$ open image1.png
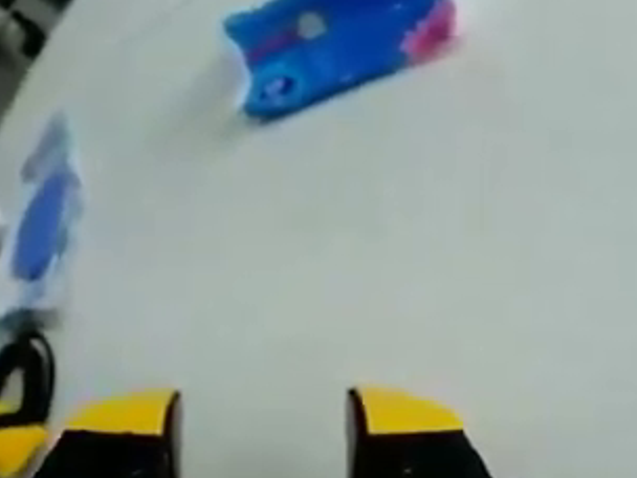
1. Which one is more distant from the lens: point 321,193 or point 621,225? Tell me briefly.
Point 321,193 is more distant.
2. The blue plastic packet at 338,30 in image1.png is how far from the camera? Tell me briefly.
That's 223mm.
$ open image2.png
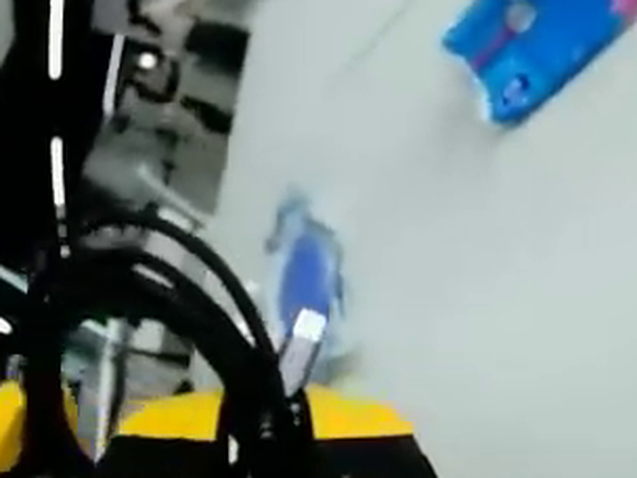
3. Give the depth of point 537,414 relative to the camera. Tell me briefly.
That's 171mm.
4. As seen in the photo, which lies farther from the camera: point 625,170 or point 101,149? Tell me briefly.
Point 101,149 is further.
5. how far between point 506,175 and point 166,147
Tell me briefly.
About 4781mm.
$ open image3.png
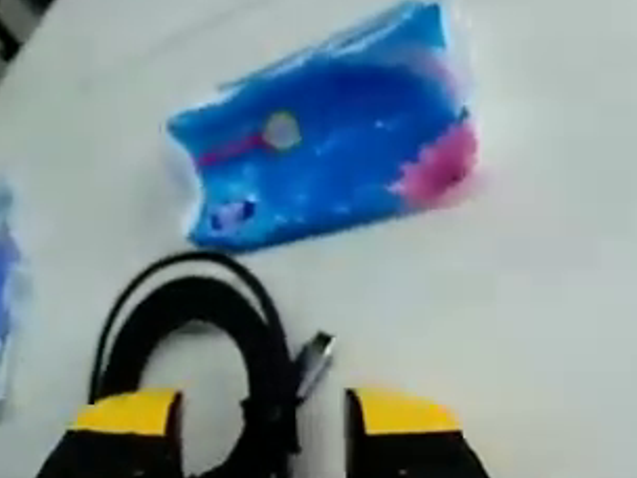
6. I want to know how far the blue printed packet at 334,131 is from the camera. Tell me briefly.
Somewhere near 181mm.
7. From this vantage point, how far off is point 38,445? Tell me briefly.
I'd estimate 193mm.
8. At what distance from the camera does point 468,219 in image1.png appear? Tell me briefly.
I'd estimate 158mm.
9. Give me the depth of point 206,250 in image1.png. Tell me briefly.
I'd say 224mm.
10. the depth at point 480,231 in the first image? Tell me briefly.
Around 153mm.
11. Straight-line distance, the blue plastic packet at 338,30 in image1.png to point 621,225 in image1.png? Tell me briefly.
My estimate is 173mm.
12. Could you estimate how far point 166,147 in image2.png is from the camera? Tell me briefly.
About 4571mm.
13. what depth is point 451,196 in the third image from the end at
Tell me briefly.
Close to 165mm.
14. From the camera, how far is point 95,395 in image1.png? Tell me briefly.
224mm from the camera.
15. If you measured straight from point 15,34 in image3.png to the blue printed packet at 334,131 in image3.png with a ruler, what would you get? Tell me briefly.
~4322mm
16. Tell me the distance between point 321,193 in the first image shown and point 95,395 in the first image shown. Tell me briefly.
Close to 173mm.
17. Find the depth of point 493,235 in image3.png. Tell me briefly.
Somewhere near 144mm.
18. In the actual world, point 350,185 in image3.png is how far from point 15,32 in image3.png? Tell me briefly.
Somewhere around 4340mm.
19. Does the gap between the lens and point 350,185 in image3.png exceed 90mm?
yes
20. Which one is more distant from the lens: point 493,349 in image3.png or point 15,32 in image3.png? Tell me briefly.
Point 15,32 in image3.png is farther.
